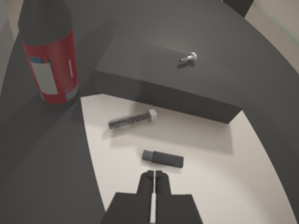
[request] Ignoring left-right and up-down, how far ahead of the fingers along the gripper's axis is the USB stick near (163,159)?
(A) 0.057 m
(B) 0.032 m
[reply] (A) 0.057 m
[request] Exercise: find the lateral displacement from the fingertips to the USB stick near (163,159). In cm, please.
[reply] right: 1.0 cm
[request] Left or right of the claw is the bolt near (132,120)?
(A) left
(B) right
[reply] (A) left
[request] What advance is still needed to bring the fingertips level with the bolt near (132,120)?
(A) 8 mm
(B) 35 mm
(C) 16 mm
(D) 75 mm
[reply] (D) 75 mm
